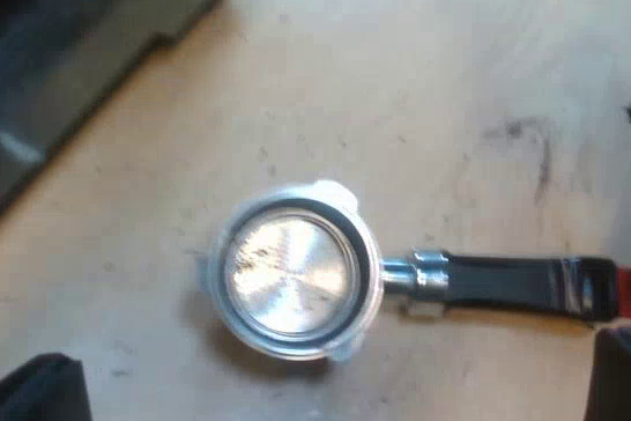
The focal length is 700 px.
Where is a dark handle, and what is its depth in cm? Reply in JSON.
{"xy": [507, 283], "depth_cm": 27.5}
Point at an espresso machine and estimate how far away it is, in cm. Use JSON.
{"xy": [39, 66], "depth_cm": 24.9}
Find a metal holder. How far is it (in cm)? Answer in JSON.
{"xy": [299, 273], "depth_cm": 26.6}
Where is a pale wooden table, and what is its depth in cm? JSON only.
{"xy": [398, 79], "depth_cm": 34.0}
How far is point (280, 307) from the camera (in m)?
0.258
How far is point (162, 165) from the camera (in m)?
0.297
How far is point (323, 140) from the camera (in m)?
0.316
